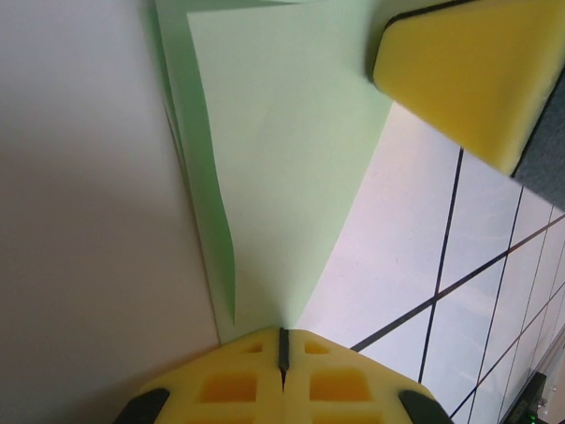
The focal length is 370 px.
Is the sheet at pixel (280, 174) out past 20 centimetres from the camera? no
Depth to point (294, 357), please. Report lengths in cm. 7.6
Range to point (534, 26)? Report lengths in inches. 2.6
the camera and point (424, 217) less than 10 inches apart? yes
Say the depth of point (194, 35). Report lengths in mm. 62
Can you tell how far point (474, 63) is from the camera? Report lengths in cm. 7.5
